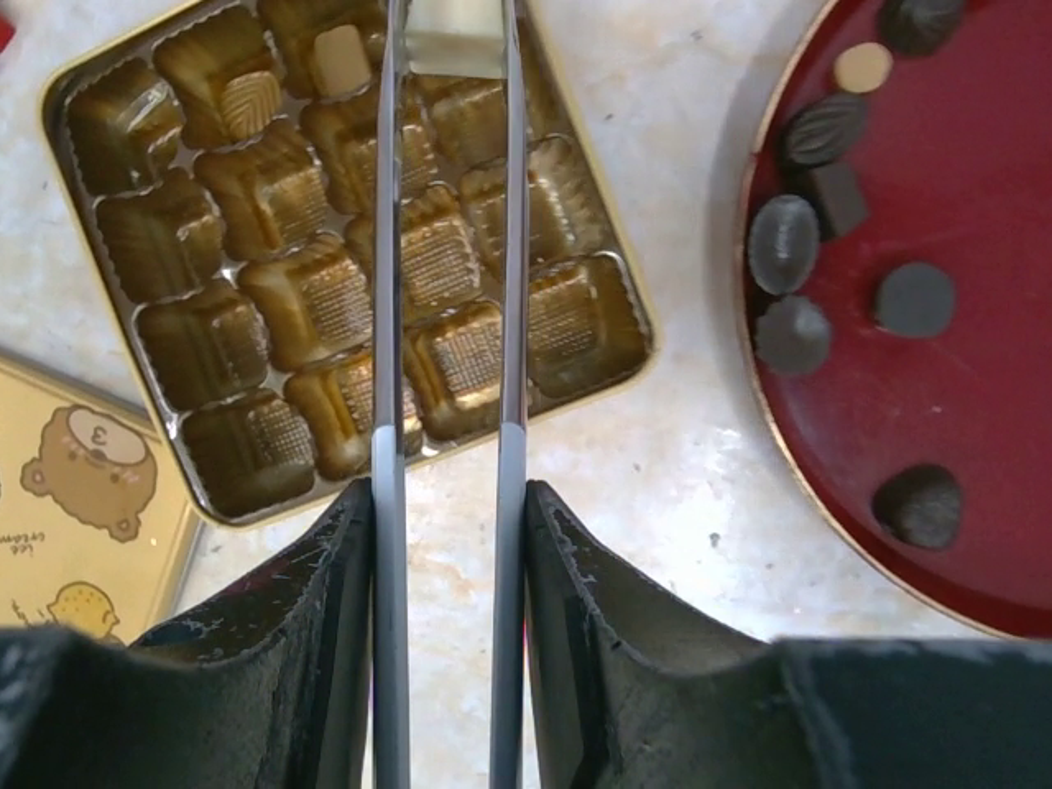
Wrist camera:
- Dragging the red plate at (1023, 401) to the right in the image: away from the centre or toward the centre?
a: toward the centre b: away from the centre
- b
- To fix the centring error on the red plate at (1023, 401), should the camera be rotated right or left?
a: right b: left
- a
